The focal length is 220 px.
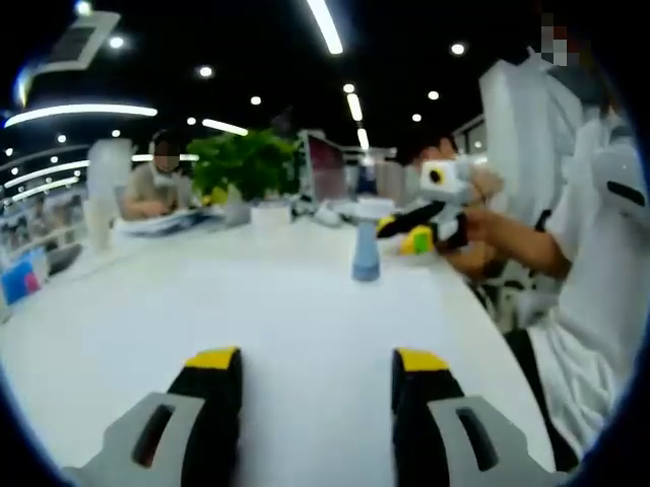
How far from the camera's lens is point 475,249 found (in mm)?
576

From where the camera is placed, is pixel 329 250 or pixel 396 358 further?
pixel 329 250

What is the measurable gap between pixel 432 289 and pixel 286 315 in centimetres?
14.7

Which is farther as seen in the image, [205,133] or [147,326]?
[205,133]

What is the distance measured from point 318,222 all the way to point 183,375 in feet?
1.57

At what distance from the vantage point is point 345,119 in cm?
483.8

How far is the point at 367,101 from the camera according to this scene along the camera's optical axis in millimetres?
3839

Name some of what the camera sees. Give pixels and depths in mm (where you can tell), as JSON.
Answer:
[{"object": "person sits", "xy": [163, 183]}, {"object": "monitor", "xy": [325, 167], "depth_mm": 679}, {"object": "punch", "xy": [366, 254], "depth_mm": 226}, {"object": "green plant", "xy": [244, 162], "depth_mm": 447}]

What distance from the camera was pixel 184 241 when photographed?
37.6 cm

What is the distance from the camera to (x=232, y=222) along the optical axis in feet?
1.82

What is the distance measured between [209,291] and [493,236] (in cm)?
41.0

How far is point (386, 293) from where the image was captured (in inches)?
7.85

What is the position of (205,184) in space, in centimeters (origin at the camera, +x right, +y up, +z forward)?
(-31.4, 17.8, 48.8)

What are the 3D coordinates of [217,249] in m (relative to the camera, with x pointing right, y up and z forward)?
(-0.180, 0.005, 0.332)

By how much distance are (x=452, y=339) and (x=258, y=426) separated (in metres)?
0.14

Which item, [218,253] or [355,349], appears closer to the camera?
[355,349]

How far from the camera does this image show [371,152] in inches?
206.14

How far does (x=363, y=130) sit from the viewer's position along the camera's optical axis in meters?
4.98
